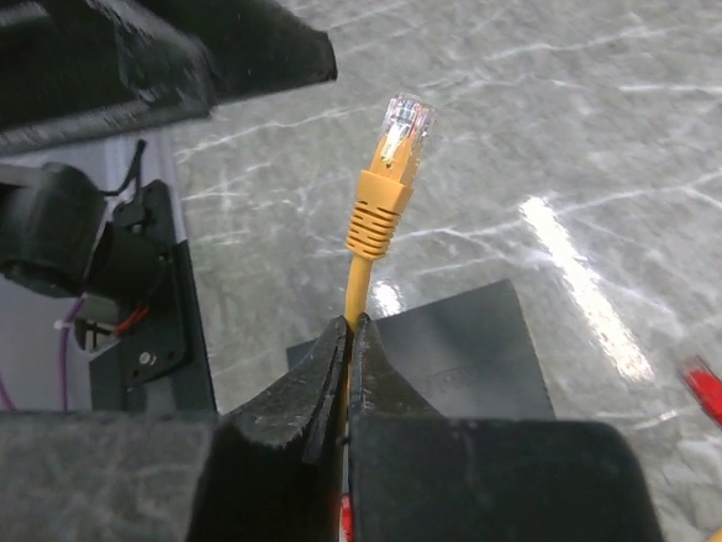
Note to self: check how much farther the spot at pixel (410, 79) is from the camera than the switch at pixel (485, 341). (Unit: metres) Estimated 0.122 metres.
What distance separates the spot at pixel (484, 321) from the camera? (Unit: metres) Around 0.285 metres.
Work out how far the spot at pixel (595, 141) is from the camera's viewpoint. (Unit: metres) Estimated at 0.316 metres.
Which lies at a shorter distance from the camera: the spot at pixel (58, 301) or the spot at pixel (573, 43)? The spot at pixel (573, 43) sits closer.
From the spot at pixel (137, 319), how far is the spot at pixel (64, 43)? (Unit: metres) My estimate is 0.373 metres.
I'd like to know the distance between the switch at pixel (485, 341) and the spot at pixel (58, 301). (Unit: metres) About 0.446 metres.
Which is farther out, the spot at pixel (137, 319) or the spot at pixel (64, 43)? I'd go with the spot at pixel (137, 319).
